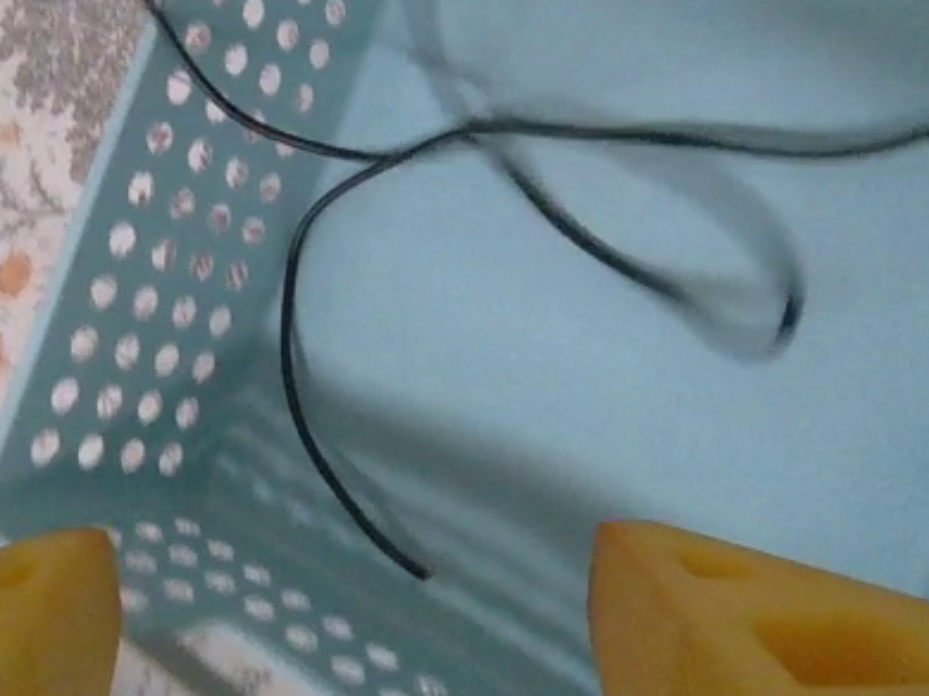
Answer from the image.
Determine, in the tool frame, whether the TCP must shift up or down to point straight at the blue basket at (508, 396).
down
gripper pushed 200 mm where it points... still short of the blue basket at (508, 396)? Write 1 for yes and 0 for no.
0
